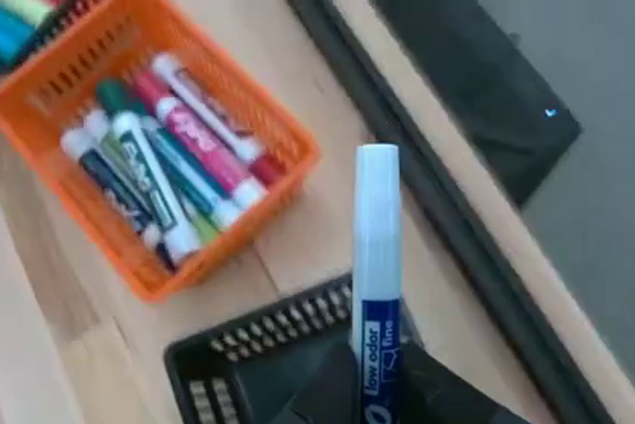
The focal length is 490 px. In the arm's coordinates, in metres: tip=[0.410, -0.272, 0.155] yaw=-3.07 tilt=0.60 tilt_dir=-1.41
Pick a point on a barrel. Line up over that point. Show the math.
Barrel: at (374, 386)
Where the gripper would land: (367, 379)
Gap right in the image ≈ -0.001 m
Gap up in the image ≈ -0.007 m
Image right, in the arm's axes = (cos(yaw), sin(yaw)) = (cos(-3.07), sin(-3.07)) = (-0.997, -0.072)
Image up, in the arm's axes = (-sin(yaw), cos(yaw)) = (0.072, -0.997)
Move = gap right · image right + gap up · image up = -0.001 · (-0.997, -0.072) + (-0.007) · (0.072, -0.997) = (0.000, 0.007) m
Goal = tip + move = (0.410, -0.272) + (0.000, 0.007) = (0.410, -0.265) m
Length of the move = √(0.000² + 0.007²) = 0.007 m
Lined up to begin with (within 0.02 m)? 0.007 < 0.02, so yes
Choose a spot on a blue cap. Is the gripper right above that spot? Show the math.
Blue cap: at (375, 274)
Where the gripper would land: (367, 379)
Gap right in the image ≈ 0.000 m
Gap up in the image ≈ 0.015 m
Image right, in the arm's axes = (cos(yaw), sin(yaw)) = (cos(-3.07), sin(-3.07)) = (-0.997, -0.072)
Image up, in the arm's axes = (-sin(yaw), cos(yaw)) = (0.072, -0.997)
Move = gap right · image right + gap up · image up = 0.000 · (-0.997, -0.072) + 0.015 · (0.072, -0.997) = (0.001, -0.015) m
Goal = tip + move = (0.410, -0.272) + (0.001, -0.015) = (0.411, -0.287) m
Length of the move = √(0.001² + (-0.015)²) = 0.015 m
Lined up (within 0.02 m)? 0.015 < 0.02, so yes
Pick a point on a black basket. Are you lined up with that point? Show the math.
Black basket: at (274, 357)
Where the gripper would land: (367, 379)
Gap right in the image ≈ -0.050 m
Gap up in the image ≈ 0.011 m
Image right, in the arm's axes = (cos(yaw), sin(yaw)) = (cos(-3.07), sin(-3.07)) = (-0.997, -0.072)
Image up, in the arm's axes = (-sin(yaw), cos(yaw)) = (0.072, -0.997)
Move = gap right · image right + gap up · image up = -0.050 · (-0.997, -0.072) + 0.011 · (0.072, -0.997) = (0.051, -0.007) m
Goal = tip + move = (0.410, -0.272) + (0.051, -0.007) = (0.461, -0.279) m
Length of the move = √(0.051² + (-0.007)²) = 0.051 m
Lined up (within 0.02 m)? 0.051 ≥ 0.02, so no
